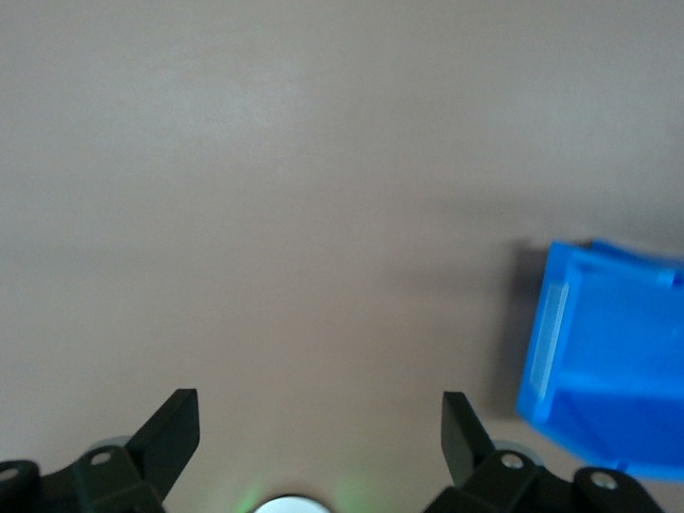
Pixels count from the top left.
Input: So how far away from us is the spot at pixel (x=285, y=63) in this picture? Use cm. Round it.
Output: 51
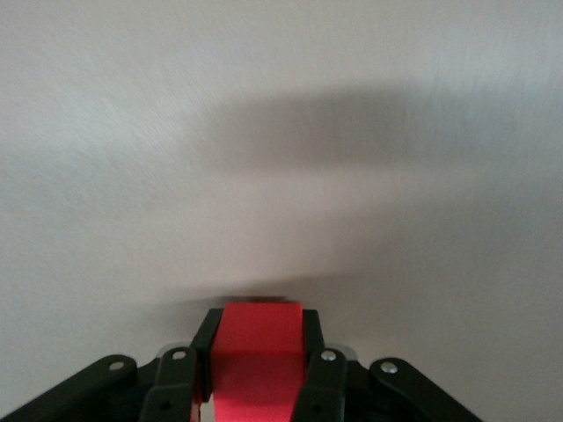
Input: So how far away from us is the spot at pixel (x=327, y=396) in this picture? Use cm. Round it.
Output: 9
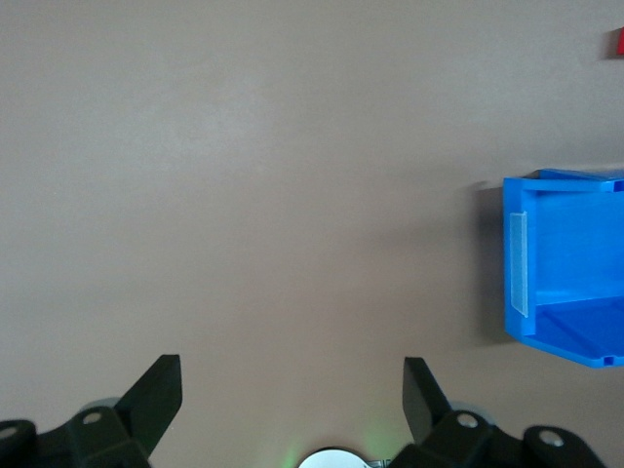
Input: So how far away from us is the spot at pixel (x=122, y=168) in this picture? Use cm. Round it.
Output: 58
